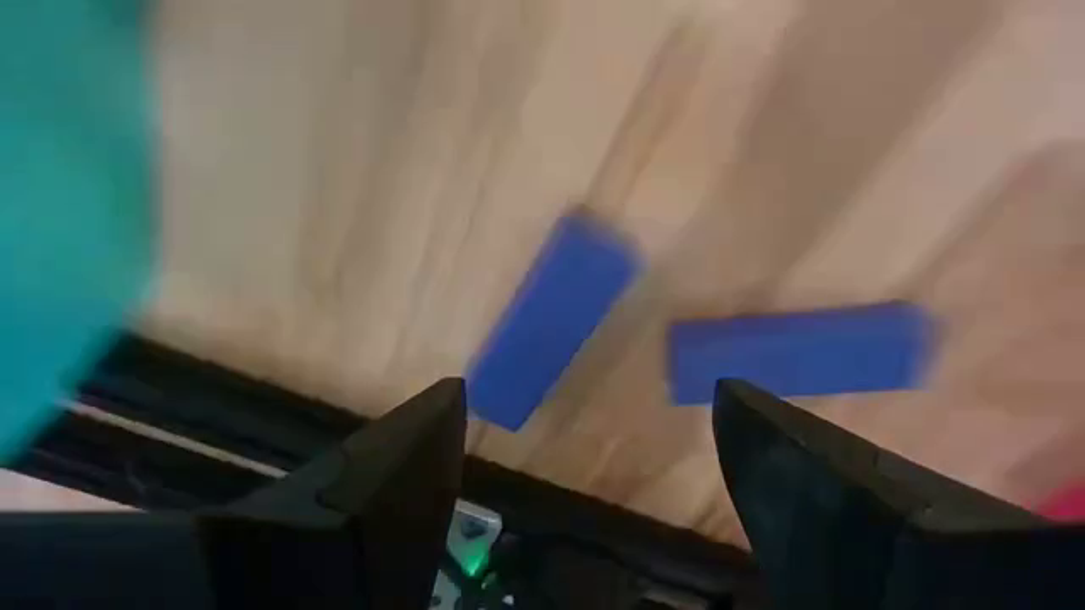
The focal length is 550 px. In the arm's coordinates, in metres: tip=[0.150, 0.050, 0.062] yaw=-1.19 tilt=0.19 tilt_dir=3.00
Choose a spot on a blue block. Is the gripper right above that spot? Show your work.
Blue block: at (582, 273)
Where the gripper would land: (600, 270)
Offset right in the image ≈ -0.006 m
Offset up in the image ≈ -0.001 m
Image right, in the arm's axes = (cos(yaw), sin(yaw)) = (cos(-1.19), sin(-1.19)) = (0.372, -0.928)
Image up, in the arm's axes = (-sin(yaw), cos(yaw)) = (0.928, 0.372)
Move = offset right * image right + offset up * image up = -0.006 * (0.372, -0.928) + (-0.001) * (0.928, 0.372) = (-0.003, 0.005) m
Target = tip + move = (0.150, 0.050) + (-0.003, 0.005) = (0.147, 0.055) m
Length of the move = sqrt((-0.003)^2 + 0.005^2) = 0.006 m
Lined up (within 0.02 m)? 0.006 < 0.02, so yes
